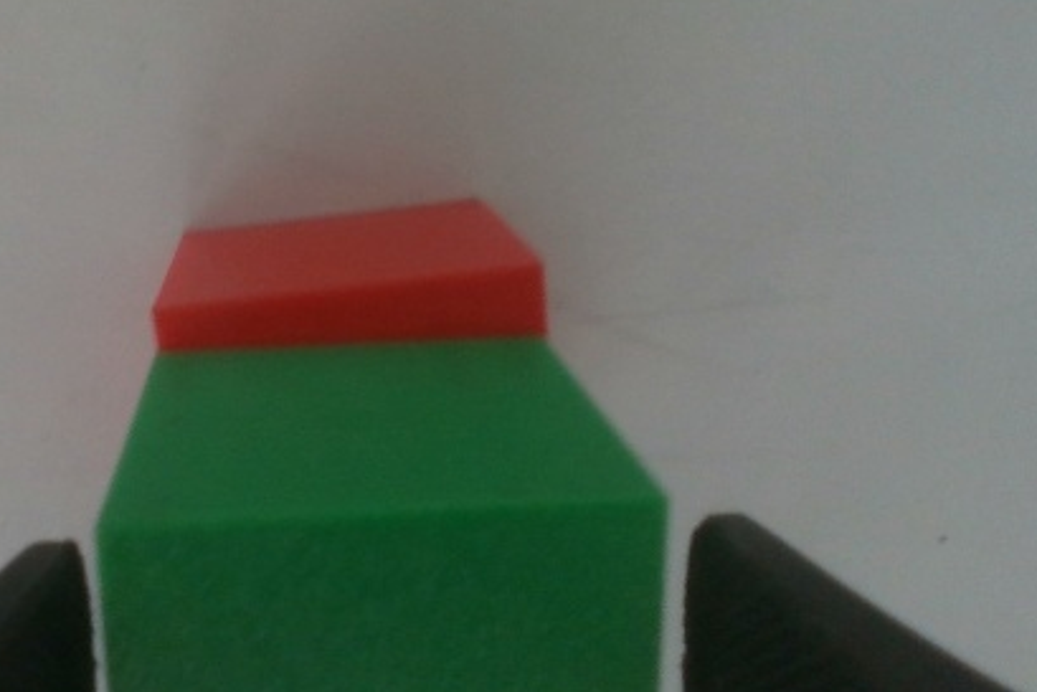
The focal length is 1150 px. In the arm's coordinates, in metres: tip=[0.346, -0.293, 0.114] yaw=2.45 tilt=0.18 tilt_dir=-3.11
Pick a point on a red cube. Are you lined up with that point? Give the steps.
Red cube: pixel (346, 275)
Going straight down, the gripper lands at: (402, 626)
Offset right in the image ~ 0.001 m
Offset up in the image ~ 0.028 m
Image right, in the arm's axes = (cos(yaw), sin(yaw)) = (cos(2.45), sin(2.45)) = (-0.770, 0.638)
Image up, in the arm's axes = (-sin(yaw), cos(yaw)) = (-0.638, -0.770)
Move = offset right * image right + offset up * image up = 0.001 * (-0.770, 0.638) + 0.028 * (-0.638, -0.770) = (-0.019, -0.021) m
New position = tip + move = (0.346, -0.293) + (-0.019, -0.021) = (0.327, -0.314) m
Distance to move = sqrt((-0.019)**2 + (-0.021)**2) = 0.028 m
Lined up (within 0.02 m)? 0.028 >= 0.02, so no
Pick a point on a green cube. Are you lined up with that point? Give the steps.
Green cube: pixel (384, 556)
Going straight down, the gripper lands at: (402, 626)
Offset right in the image ~ -0.005 m
Offset up in the image ~ 0.018 m
Image right, in the arm's axes = (cos(yaw), sin(yaw)) = (cos(2.45), sin(2.45)) = (-0.770, 0.638)
Image up, in the arm's axes = (-sin(yaw), cos(yaw)) = (-0.638, -0.770)
Move = offset right * image right + offset up * image up = -0.005 * (-0.770, 0.638) + 0.018 * (-0.638, -0.770) = (-0.008, -0.017) m
New position = tip + move = (0.346, -0.293) + (-0.008, -0.017) = (0.338, -0.310) m
Distance to move = sqrt((-0.008)**2 + (-0.017)**2) = 0.019 m
Lined up (within 0.02 m)? 0.019 < 0.02, so yes
